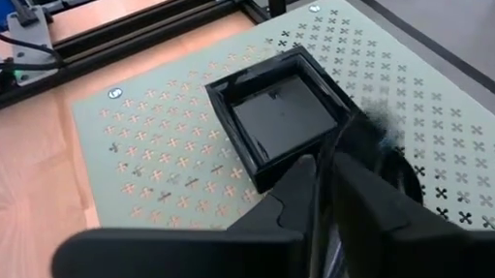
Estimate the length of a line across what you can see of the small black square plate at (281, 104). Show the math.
Real size ≈ 6.3 cm
Opposite edges: (230, 141), (336, 83)
Size in pixels = √((336 − 230)² + (141 − 83)²) = 121 px
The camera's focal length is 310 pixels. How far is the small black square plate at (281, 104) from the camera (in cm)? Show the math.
Depth = focal length × real size ÷ size in pixels = 310 × 6.3 ÷ 121 = 16.1 cm
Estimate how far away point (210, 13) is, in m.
0.488
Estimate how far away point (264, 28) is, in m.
0.252
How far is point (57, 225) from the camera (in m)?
0.310
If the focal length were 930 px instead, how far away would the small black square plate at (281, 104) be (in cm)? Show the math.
Depth = focal length × real size ÷ size in pixels = 930 × 6.3 ÷ 121 = 48.4 cm
